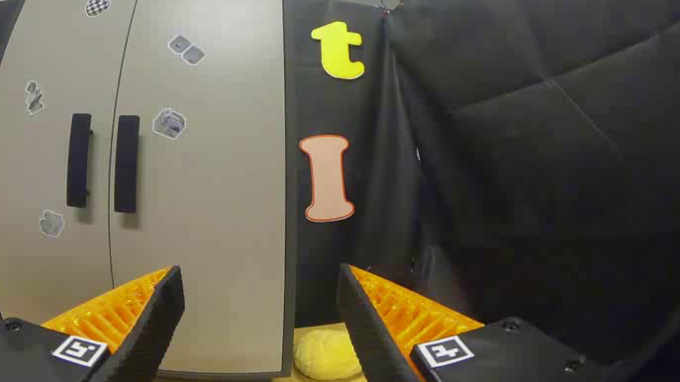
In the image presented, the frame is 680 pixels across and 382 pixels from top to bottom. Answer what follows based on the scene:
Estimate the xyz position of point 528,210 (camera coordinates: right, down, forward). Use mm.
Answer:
(473, 76, 695)

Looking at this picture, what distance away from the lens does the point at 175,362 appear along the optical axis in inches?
15.33

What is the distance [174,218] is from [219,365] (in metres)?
0.286

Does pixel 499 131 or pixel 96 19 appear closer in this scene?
pixel 96 19

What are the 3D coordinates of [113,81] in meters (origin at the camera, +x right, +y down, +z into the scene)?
(-0.322, -0.171, 0.345)

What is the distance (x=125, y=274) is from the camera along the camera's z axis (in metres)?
0.362

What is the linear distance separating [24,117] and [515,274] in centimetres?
111.4

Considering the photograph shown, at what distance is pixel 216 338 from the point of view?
16.18 inches

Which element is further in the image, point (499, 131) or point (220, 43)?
point (499, 131)

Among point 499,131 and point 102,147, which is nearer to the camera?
point 102,147

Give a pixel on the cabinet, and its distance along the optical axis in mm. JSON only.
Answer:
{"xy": [143, 150], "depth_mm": 368}

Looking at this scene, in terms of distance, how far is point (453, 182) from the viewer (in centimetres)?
91.9

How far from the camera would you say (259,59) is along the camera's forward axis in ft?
1.397

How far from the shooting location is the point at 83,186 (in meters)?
0.314

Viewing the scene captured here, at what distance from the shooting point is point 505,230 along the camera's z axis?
2.492 ft

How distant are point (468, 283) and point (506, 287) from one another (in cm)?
14.6

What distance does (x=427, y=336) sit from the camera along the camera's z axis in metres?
0.100

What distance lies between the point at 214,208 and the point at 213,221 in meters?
0.020
